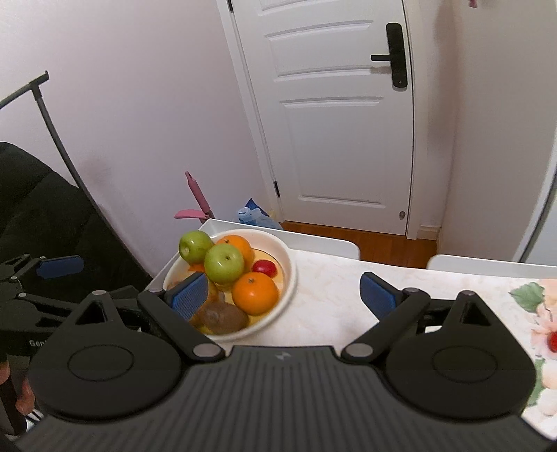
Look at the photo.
Q: what is distance of the point at column 132, row 138 to the camera
[centimeters] Just the number.
A: 75.0
Q: If I'm looking through this camera, how far away is the point at column 97, row 282 in centimeters? Just the number.
A: 52.5
Q: What's the distance to the point at column 323, row 64 from the camera position in centimeters? Just the number.
A: 97.7
